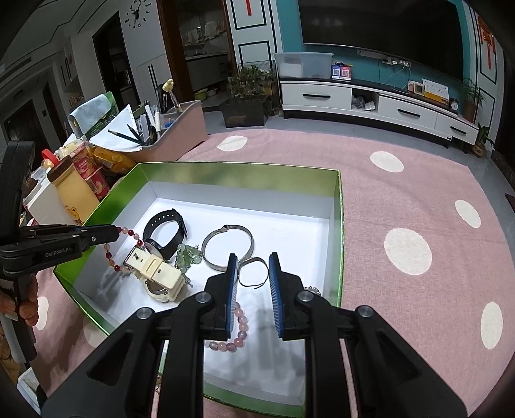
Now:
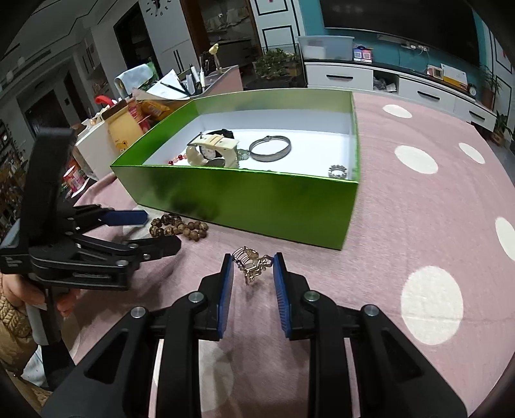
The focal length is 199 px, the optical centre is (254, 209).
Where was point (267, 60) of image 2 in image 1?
[241, 78]
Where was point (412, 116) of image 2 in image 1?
[402, 169]
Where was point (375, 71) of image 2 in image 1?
[354, 89]
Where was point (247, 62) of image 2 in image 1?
[222, 78]
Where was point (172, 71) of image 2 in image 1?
[129, 106]
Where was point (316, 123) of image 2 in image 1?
[288, 206]
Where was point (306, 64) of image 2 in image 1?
[282, 83]
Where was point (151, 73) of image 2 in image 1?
[109, 105]
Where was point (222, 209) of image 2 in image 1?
hidden
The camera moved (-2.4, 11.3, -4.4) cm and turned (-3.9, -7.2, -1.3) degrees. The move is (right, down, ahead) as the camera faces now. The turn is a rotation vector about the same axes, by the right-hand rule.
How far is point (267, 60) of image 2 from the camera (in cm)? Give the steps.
In image 1: (241, 78)
Lens distortion: too large to triangulate
Estimated depth: about 152.3 cm
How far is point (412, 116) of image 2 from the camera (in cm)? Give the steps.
In image 1: (402, 169)
Lens distortion: too large to triangulate
Estimated depth: about 29.0 cm
